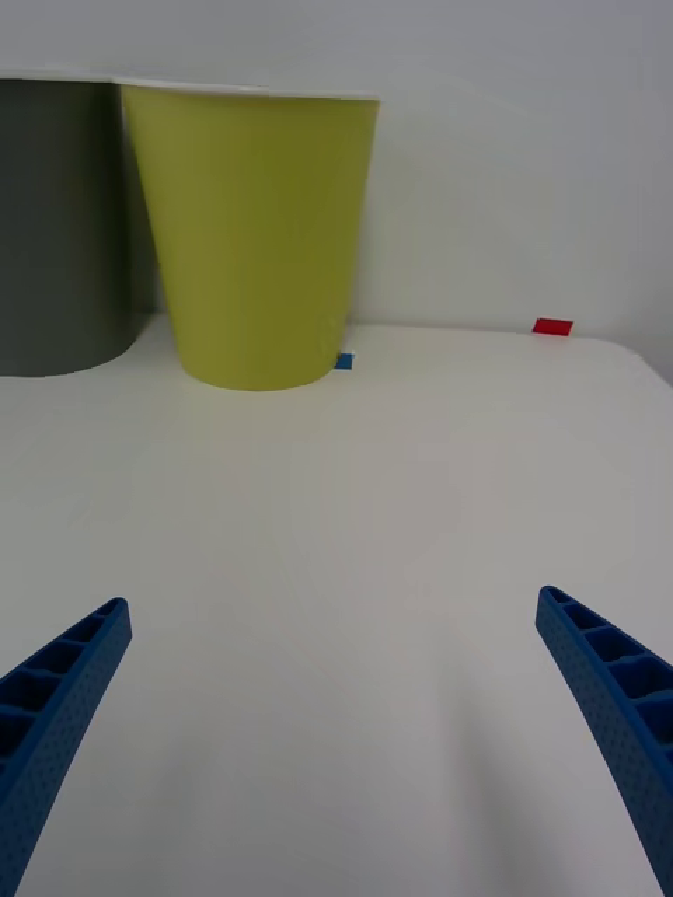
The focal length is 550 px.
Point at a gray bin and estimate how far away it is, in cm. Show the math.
Location: (63, 244)
Endpoints: (66, 83), (66, 372)
Span in the image = 372 − 83 = 289 px
Actual span ≈ 22.3 cm
Distance from the camera = focal length × actual span ÷ span in the image = 550 × 22.3 ÷ 289 = 42.4 cm
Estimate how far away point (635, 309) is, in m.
0.630
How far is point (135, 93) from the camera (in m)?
0.364
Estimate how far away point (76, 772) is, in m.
0.218
